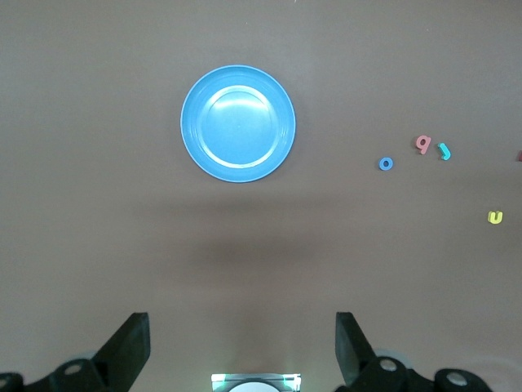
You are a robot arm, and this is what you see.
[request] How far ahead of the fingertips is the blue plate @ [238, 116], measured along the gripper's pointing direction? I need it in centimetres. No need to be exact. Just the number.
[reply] 41
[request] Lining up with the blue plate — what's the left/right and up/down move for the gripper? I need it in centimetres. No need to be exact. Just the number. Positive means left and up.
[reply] +3, +17
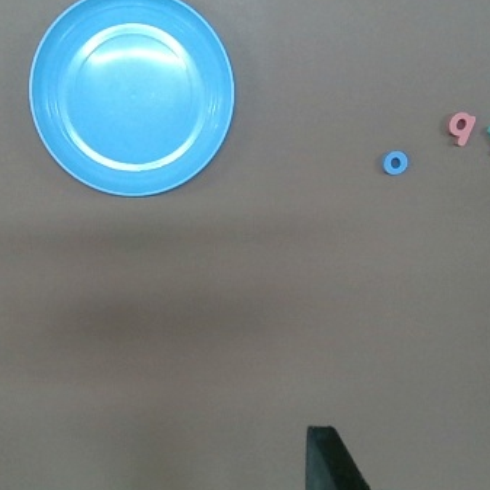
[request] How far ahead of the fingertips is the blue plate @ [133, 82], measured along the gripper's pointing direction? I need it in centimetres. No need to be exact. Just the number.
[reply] 41
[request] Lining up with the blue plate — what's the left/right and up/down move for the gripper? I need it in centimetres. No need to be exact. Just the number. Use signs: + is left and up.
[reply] +3, +17
